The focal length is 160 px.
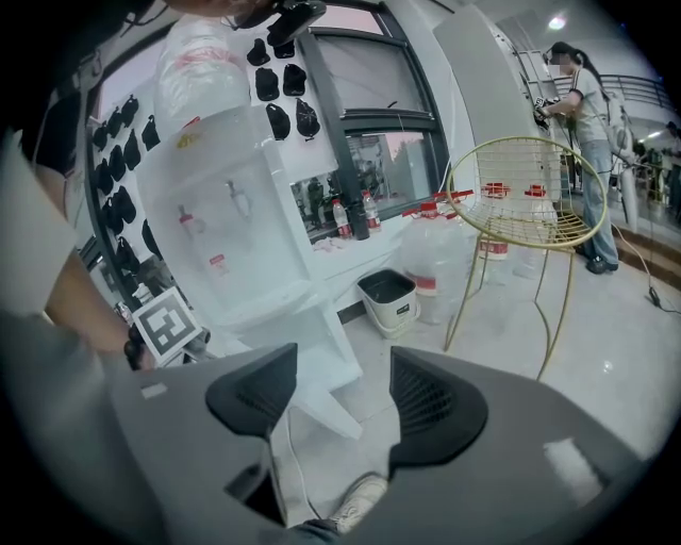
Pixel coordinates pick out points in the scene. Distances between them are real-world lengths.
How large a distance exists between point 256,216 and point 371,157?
1037 mm

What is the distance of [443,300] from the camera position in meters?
0.615

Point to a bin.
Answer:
(388, 298)

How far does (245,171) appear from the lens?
25.1cm

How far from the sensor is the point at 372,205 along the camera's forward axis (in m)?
0.790

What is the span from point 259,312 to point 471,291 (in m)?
0.975

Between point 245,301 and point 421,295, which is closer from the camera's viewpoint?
point 245,301

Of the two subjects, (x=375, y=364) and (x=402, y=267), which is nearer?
(x=375, y=364)

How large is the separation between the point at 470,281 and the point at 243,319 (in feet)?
2.076

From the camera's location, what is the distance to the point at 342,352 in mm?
533

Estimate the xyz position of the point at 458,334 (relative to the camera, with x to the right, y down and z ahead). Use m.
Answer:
(0.490, 0.280, 0.578)

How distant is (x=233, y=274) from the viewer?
31.7 cm

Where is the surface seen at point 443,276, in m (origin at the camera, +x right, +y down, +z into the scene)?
(0.385, 0.026, 0.564)

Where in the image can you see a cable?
(299,468)

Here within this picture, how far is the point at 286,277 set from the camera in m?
0.365

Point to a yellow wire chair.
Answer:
(522,212)

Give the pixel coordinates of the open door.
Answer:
(324, 397)

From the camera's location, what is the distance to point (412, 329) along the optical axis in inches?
27.20

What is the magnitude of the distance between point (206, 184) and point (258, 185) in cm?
10.1

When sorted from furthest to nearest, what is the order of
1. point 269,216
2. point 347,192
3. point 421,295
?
point 347,192 > point 421,295 > point 269,216

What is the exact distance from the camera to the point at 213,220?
267mm
